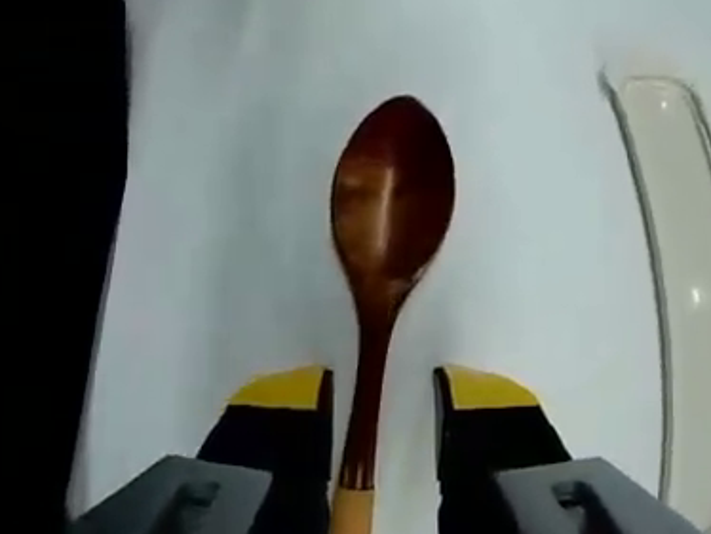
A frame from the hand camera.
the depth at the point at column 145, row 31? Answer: 15.7 cm
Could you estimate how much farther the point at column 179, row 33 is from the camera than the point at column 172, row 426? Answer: 2.1 cm
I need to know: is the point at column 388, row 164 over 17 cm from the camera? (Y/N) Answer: N
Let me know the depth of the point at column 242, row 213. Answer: 14.2 cm
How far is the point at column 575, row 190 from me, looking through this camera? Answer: 13.6 cm
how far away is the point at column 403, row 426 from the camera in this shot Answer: 13.0 cm
